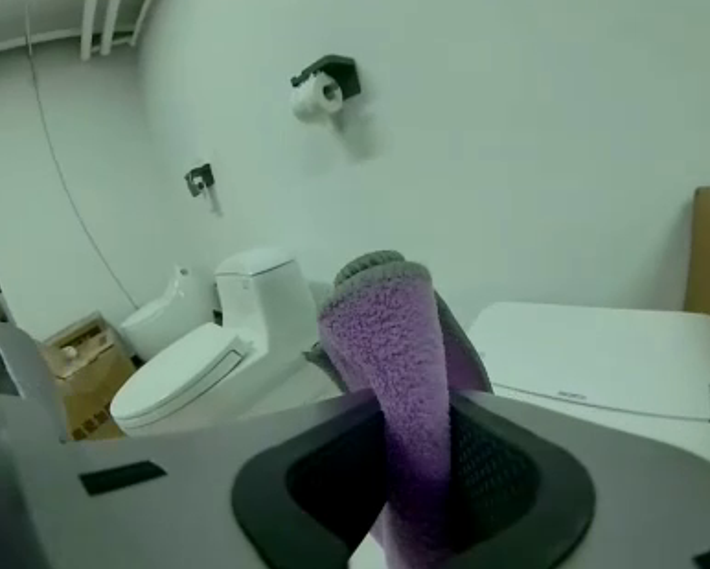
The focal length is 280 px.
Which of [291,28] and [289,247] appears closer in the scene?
[291,28]

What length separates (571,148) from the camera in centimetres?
38.6

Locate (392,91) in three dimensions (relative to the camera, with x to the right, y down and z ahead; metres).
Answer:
(0.073, -0.470, 0.580)

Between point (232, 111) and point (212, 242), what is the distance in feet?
3.141

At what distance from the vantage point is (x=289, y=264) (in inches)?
35.58

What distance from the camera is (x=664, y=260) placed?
0.340 metres

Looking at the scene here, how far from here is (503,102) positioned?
43.1 centimetres

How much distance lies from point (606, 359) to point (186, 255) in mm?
2649

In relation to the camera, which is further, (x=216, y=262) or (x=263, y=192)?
(x=216, y=262)

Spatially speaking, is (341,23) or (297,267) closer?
(341,23)

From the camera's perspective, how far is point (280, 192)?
1.063 meters

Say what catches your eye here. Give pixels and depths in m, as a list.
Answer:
- toilet lid (606, 356): 0.267 m
- toilet roll holder (322, 85): 0.611 m
- cloth (394, 383): 0.089 m

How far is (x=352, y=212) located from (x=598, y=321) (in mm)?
713

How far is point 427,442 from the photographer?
3.28 inches

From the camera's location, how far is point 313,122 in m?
0.686

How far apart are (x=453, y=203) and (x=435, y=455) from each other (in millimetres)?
623

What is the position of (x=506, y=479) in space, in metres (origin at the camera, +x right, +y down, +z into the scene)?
(0.038, 0.056, 0.062)

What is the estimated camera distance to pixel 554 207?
460mm
